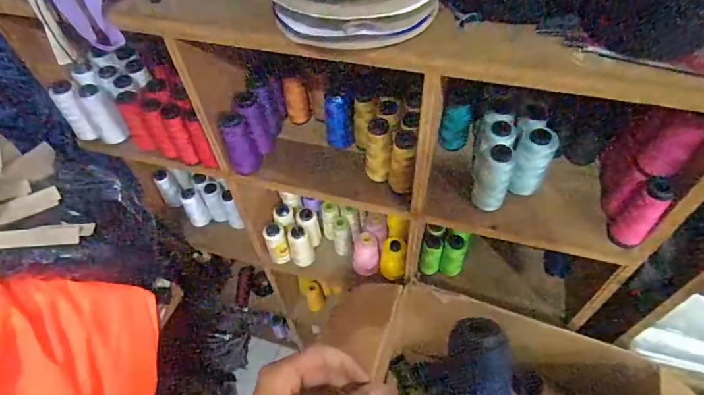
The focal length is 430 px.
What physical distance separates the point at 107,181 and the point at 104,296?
22.2 cm

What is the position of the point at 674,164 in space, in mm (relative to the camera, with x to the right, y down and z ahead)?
(409, -42, 541)

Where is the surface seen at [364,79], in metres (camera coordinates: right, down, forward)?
(0.020, -0.189, 0.686)

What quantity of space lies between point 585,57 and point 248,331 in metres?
1.278

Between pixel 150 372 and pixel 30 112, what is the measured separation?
0.549 metres

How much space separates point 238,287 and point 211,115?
0.783 meters

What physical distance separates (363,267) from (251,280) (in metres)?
0.486

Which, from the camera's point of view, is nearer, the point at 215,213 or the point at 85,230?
the point at 85,230

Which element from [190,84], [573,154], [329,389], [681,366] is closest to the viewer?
[329,389]

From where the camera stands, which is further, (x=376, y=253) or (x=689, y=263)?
(x=376, y=253)

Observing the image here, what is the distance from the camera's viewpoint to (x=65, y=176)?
2.640ft

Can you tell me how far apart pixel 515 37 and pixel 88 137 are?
768 millimetres

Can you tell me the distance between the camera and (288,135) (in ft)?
2.604

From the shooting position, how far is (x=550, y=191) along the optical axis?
68.5 cm

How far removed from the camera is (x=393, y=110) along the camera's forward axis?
69.0 cm

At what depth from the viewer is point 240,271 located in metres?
1.310

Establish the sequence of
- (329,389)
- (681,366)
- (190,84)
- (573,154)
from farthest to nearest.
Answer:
(681,366)
(573,154)
(190,84)
(329,389)

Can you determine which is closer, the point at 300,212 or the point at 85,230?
the point at 85,230

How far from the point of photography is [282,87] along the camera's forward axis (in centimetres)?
76.7

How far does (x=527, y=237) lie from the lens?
2.213 feet

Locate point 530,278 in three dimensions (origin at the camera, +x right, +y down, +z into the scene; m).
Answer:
(0.396, 0.181, 0.948)

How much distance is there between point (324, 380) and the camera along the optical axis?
13.27 inches

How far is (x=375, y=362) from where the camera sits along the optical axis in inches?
29.02
